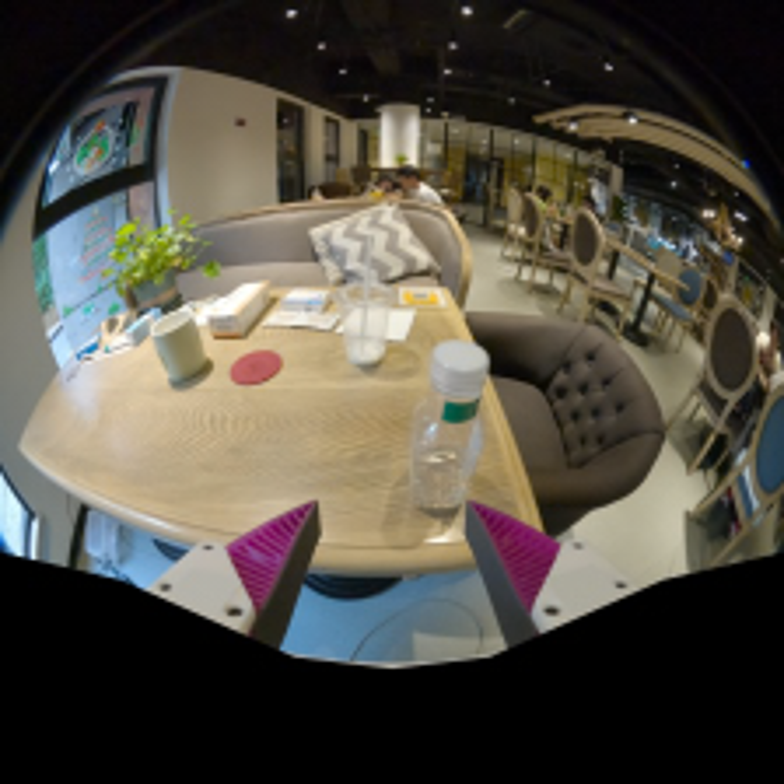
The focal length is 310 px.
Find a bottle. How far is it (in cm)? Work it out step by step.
Location: (446, 435)
Endpoints: (414, 423), (481, 430)
Span in the image = sqrt((481 - 414)^2 + (430 - 423)^2) = 67 px
True span ≈ 5.3 cm
Depth = focal length * true span / span in the image = 310 * 5.3 / 67 = 24.5 cm
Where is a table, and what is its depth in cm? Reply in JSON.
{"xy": [211, 439], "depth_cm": 34.0}
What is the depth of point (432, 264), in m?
1.276
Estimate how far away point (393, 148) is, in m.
3.827
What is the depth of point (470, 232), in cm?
480.7
